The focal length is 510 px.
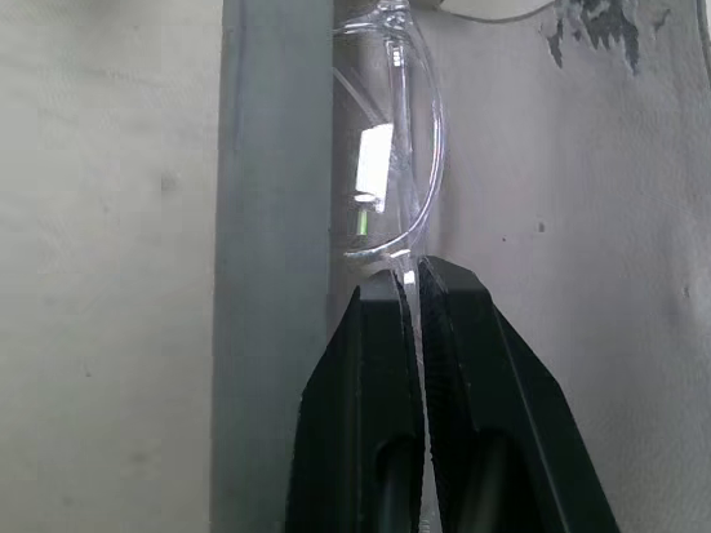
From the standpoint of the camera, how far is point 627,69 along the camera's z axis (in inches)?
5.20

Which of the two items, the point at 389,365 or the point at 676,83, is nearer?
the point at 389,365

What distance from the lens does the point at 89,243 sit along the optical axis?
10.5cm

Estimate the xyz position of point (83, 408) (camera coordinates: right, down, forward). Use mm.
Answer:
(-53, 28, 101)

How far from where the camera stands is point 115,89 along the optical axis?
0.360 ft

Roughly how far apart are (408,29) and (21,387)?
0.375ft

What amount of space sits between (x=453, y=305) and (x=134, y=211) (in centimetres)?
7.0

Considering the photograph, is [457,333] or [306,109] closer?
[457,333]

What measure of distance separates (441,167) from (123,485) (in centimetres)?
9.6

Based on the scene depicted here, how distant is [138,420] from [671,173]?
0.449ft

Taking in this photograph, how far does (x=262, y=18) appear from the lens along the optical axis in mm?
105

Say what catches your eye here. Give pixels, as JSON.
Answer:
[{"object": "clear-framed glasses", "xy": [392, 149]}]

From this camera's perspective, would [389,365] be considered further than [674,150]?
No

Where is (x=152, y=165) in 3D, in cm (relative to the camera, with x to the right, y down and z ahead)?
(-4.3, -2.1, 10.8)

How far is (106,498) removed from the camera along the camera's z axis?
100mm

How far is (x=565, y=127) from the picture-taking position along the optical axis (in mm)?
130

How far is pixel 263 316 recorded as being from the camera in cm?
9.4

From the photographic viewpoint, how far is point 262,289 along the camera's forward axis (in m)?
0.09
